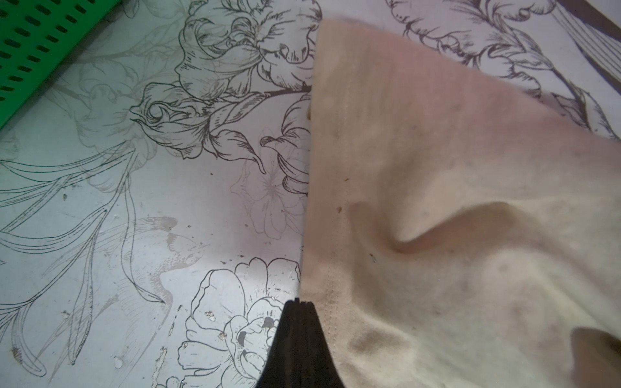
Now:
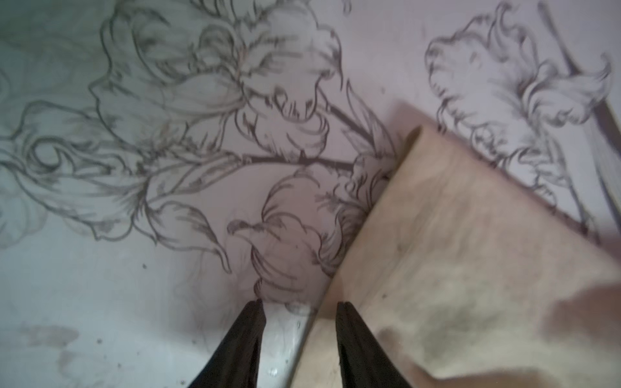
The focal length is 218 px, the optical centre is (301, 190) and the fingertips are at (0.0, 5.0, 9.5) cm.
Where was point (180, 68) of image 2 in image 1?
[221, 47]
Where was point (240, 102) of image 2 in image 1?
[258, 59]
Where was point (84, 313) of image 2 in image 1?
[179, 207]
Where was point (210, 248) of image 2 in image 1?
[250, 157]
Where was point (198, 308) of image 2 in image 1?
[246, 200]
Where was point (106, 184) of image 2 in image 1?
[186, 124]
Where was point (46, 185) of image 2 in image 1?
[156, 129]
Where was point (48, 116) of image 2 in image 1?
[155, 90]
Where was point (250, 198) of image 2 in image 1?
[272, 120]
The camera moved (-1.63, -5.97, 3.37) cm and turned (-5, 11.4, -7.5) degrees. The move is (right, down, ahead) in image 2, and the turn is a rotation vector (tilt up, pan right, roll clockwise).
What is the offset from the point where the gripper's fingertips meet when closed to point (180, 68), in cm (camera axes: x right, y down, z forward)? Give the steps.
Match in image 1: (221, 47)
Lens distortion: small, but non-square pixels can throw off triangulation
Depth by eye ≈ 8.5 cm
Right of the camera ≈ -4.7 cm
Down from the camera ≈ -4.5 cm
From the fingertips = (right, down, depth) - fingertips = (-4.7, -4.5, 8.5) - (0.0, 5.0, 9.5) = (-4.7, -9.5, -1.0) cm
If I closed now, would that point be between the fingertips? no
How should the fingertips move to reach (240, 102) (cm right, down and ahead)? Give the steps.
Match in image 1: (258, 59)
Lens distortion: small, but non-square pixels can throw off triangulation
Depth by eye ≈ 8.9 cm
Right of the camera ≈ -2.5 cm
Down from the camera ≈ -3.3 cm
From the fingertips = (right, down, depth) - fingertips = (-2.5, -3.3, 8.9) - (0.0, 5.0, 9.5) = (-2.5, -8.3, -0.6) cm
If I closed now, would that point be between the fingertips? no
